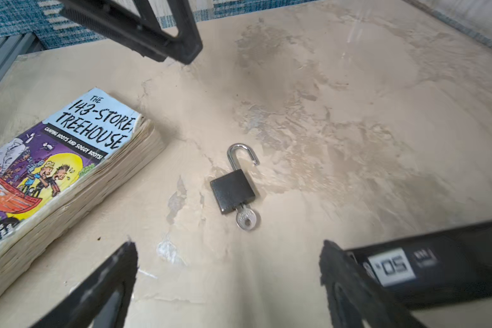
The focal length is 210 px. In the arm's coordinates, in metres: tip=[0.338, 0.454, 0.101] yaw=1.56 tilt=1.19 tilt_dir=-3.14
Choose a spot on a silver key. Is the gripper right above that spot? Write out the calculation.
Silver key: at (246, 215)
Where the gripper would land: (231, 288)
Offset right in the picture ≈ 0.013 m
Offset up in the picture ≈ 0.047 m
Picture right, in the arm's axes = (cos(yaw), sin(yaw)) = (cos(1.56), sin(1.56)) = (0.011, 1.000)
Picture up, in the arm's axes = (-sin(yaw), cos(yaw)) = (-1.000, 0.011)
Move = offset right × picture right + offset up × picture up = 0.013 × (0.011, 1.000) + 0.047 × (-1.000, 0.011) = (-0.047, 0.014) m
Goal = tip + move = (0.338, 0.454) + (-0.047, 0.014) = (0.291, 0.468) m
Length of the move = √((-0.047)² + 0.014²) = 0.049 m
Lined up (within 0.02 m)? 0.049 ≥ 0.02, so no
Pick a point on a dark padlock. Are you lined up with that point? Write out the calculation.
Dark padlock: at (231, 187)
Where the gripper would land: (231, 288)
Offset right in the picture ≈ 0.002 m
Offset up in the picture ≈ 0.067 m
Picture right, in the arm's axes = (cos(yaw), sin(yaw)) = (cos(1.56), sin(1.56)) = (0.011, 1.000)
Picture up, in the arm's axes = (-sin(yaw), cos(yaw)) = (-1.000, 0.011)
Move = offset right × picture right + offset up × picture up = 0.002 × (0.011, 1.000) + 0.067 × (-1.000, 0.011) = (-0.067, 0.003) m
Goal = tip + move = (0.338, 0.454) + (-0.067, 0.003) = (0.271, 0.457) m
Length of the move = √((-0.067)² + 0.003²) = 0.067 m
Lined up (within 0.02 m)? 0.067 ≥ 0.02, so no
